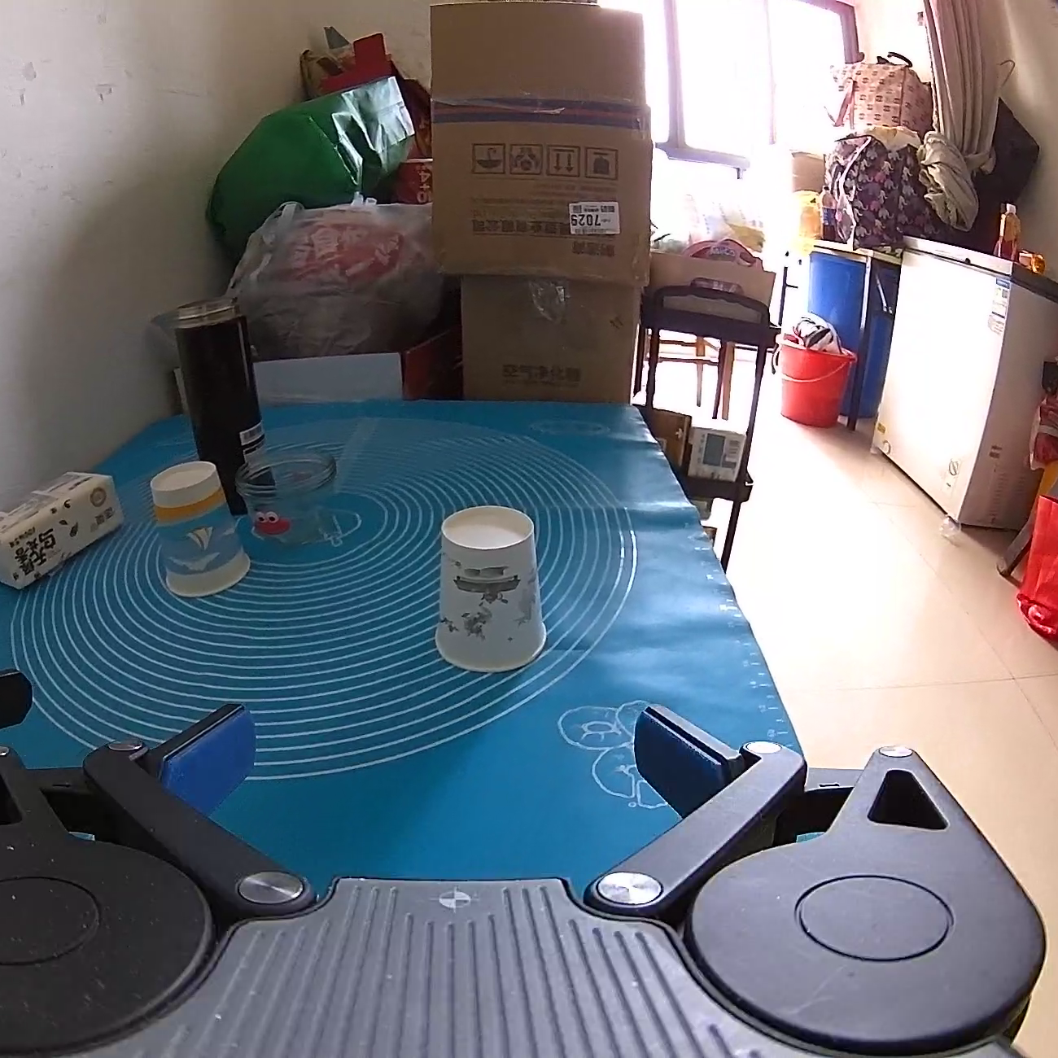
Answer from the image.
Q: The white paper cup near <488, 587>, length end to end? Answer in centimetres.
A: around 9.6 cm
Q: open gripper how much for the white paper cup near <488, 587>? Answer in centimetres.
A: around 5.5 cm
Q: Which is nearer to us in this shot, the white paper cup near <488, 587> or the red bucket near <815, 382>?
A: the white paper cup
